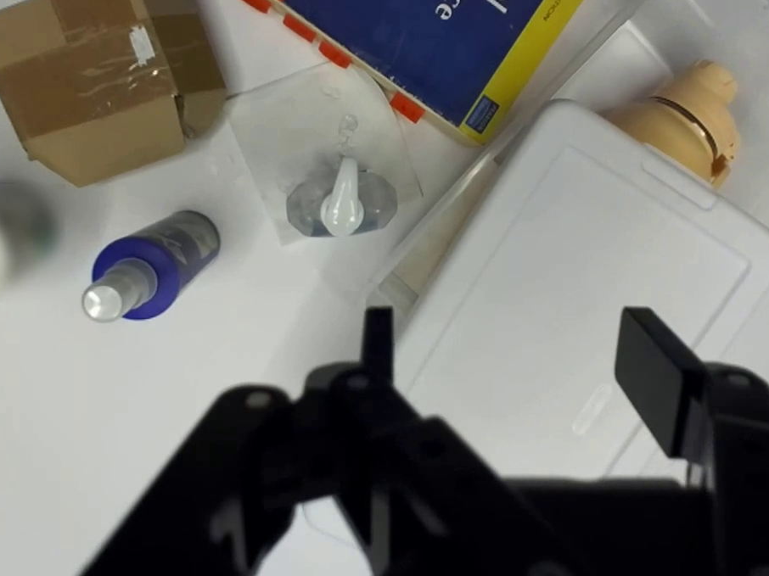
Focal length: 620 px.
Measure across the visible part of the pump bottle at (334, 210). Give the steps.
True size ~ 7.0 cm
Opposite edges: (300, 233), (383, 179)
Size in the image = sqrt((383 - 300)**2 + (233 - 179)**2) = 99 px
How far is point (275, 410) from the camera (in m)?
0.112
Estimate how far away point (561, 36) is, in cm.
50.2
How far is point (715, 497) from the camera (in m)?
0.084
